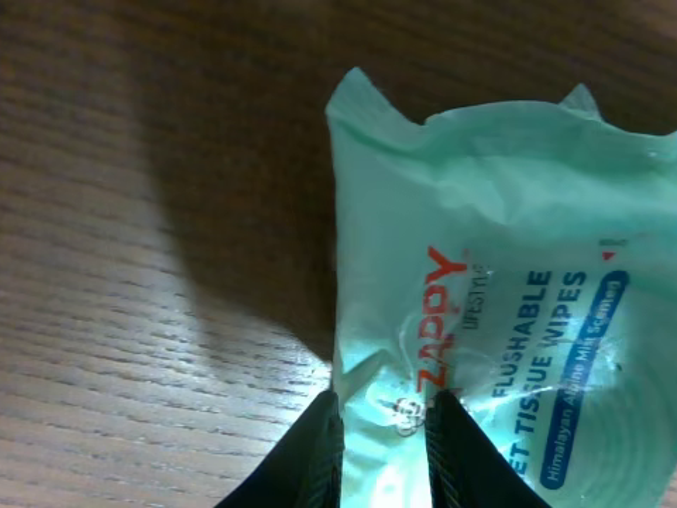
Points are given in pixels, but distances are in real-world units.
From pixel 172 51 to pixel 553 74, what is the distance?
0.233 feet

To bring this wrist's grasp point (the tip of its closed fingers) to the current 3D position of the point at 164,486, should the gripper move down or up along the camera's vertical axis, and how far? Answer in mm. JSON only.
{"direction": "down", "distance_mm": 24}

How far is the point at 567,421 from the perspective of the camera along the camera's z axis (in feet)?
0.289

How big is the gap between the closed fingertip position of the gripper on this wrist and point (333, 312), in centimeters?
2.4

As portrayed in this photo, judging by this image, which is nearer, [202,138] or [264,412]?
[202,138]

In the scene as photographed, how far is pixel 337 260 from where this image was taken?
9.1 cm

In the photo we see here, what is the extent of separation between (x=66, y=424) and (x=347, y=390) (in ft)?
0.223

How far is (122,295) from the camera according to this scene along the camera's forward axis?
0.328ft

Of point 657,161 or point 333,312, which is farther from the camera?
point 333,312

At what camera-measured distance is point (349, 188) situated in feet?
0.273

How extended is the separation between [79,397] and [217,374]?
3.1cm

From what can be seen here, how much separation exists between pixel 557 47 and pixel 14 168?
10.5 cm

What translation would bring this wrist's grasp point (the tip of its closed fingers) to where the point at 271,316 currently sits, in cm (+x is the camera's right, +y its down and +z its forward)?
(-2.2, -2.0, 0.7)

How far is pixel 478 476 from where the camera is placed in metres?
0.060

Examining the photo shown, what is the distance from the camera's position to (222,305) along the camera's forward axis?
101mm

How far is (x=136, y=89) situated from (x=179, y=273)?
1.42 inches

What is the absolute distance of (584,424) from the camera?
88 mm

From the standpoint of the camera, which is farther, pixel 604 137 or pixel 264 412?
pixel 264 412

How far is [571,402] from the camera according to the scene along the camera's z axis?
0.087 m

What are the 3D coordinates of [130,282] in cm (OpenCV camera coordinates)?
(-4.3, 0.6, 9.9)

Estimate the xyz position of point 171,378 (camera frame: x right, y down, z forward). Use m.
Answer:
(-0.038, 0.028, 0.107)

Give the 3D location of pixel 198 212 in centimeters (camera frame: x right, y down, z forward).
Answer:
(-2.8, -0.8, 9.4)

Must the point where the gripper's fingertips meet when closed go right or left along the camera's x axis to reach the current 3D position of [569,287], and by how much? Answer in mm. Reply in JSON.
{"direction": "right", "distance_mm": 35}

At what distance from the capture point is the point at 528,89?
0.282ft
